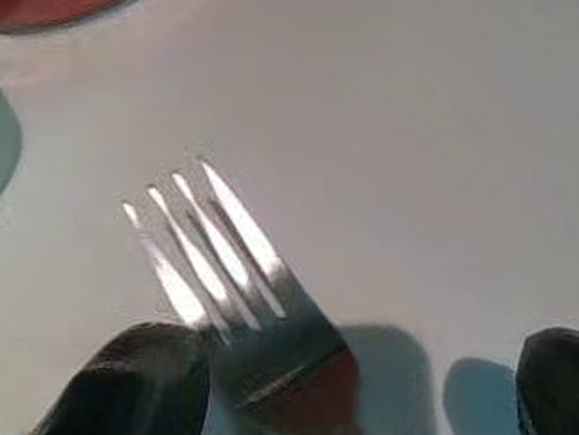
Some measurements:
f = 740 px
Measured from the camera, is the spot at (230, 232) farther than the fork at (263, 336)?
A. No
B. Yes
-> B
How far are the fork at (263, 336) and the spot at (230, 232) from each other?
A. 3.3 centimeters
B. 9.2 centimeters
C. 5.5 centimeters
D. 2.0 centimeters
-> A
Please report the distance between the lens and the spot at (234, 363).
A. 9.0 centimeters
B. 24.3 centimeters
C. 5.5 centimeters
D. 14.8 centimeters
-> D
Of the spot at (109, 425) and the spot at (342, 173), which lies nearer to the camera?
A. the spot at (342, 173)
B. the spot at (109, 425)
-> B
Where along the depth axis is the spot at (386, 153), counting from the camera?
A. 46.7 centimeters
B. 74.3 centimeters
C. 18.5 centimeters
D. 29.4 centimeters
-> C
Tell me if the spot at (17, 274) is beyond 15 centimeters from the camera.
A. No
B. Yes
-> B
